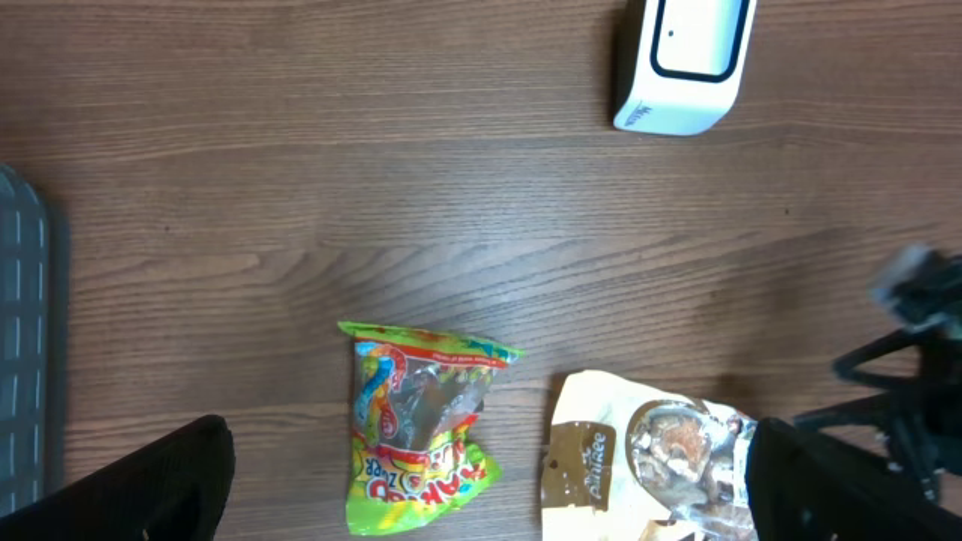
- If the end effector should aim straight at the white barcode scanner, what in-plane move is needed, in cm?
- 15.5 cm right / 6.9 cm up
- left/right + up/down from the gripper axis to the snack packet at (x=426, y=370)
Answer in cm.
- 4.3 cm left / 15.7 cm down
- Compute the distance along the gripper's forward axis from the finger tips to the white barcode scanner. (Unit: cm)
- about 34.7 cm
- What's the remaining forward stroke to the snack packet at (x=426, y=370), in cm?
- about 22.8 cm
